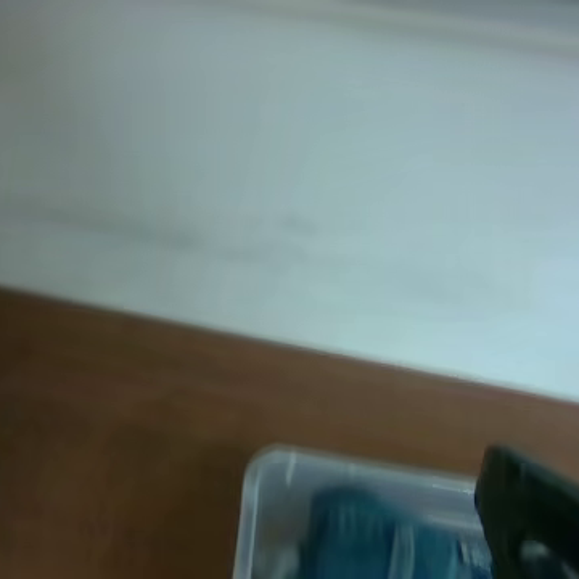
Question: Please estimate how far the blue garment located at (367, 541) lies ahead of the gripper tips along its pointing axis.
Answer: 15.9cm.

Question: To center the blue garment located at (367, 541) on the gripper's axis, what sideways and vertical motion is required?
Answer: Right 9.0cm, then down 22.0cm.

